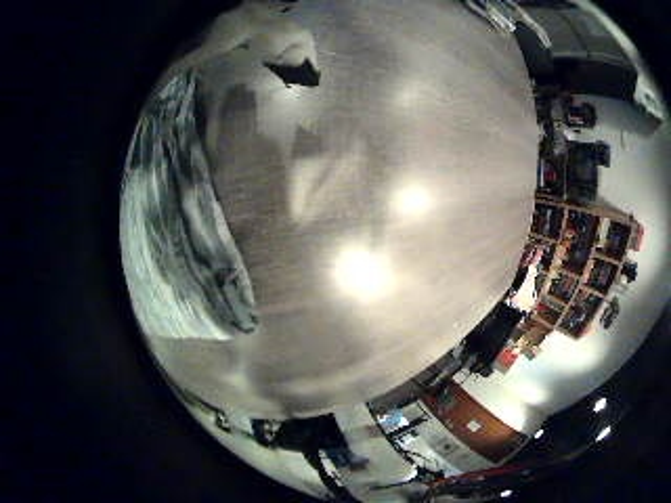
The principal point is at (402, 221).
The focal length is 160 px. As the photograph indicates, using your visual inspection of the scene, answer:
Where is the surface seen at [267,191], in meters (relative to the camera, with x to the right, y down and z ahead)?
(-0.086, -0.019, 0.080)

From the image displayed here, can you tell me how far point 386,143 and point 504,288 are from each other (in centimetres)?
44.5

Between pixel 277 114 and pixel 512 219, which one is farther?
pixel 512 219

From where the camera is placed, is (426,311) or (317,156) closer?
(317,156)

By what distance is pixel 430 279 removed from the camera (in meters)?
0.18

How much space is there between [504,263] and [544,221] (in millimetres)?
1783

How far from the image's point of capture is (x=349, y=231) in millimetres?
116

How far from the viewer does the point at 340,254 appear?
116 mm

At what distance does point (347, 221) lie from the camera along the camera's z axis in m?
0.11

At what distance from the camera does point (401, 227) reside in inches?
5.48

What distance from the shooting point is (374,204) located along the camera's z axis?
0.12m

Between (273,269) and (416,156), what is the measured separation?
144mm

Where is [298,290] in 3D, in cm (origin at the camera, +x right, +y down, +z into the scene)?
(-8.1, 5.4, 10.3)

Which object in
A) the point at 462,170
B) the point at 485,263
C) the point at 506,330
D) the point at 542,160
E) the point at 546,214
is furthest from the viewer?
the point at 506,330

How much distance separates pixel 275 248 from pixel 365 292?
0.09 metres

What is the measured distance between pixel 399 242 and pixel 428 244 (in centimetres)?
3.6

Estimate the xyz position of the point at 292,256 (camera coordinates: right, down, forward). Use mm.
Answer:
(-79, 25, 97)

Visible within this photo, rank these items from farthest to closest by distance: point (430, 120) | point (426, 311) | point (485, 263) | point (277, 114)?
1. point (485, 263)
2. point (426, 311)
3. point (430, 120)
4. point (277, 114)

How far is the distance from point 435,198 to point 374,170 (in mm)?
67

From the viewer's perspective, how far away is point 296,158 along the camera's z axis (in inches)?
3.36

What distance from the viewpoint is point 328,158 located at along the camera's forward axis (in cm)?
9.6

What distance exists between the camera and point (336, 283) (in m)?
0.12

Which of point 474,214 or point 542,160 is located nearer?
point 474,214
